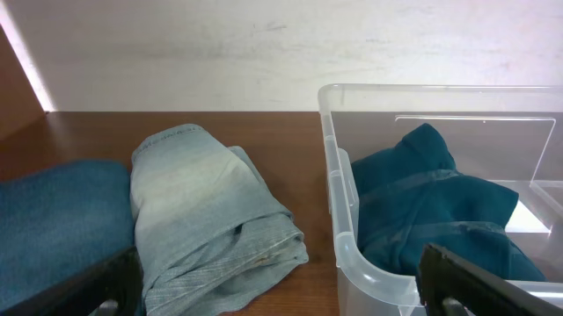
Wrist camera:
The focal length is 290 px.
How far away from the viewer does pixel (314, 53) sit? (in m) Answer in JSON.
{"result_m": 0.559}
Farther one, pixel (398, 190) or pixel (398, 289)? Answer in JSON.
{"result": "pixel (398, 190)"}
What's the camera's distance to pixel (355, 101)? (in m) Answer in JSON.
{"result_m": 0.349}
Looking at this photo, is pixel (418, 66) or pixel (523, 190) farther from where the picture was taken? Answer in JSON.
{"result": "pixel (418, 66)"}
If you measured straight from pixel (355, 101) to pixel (523, 190) with a ruler, what would you get? (in m) Answer in JSON.
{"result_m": 0.260}
distance from camera to pixel (320, 232)? (in m) Answer in JSON.
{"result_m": 0.330}
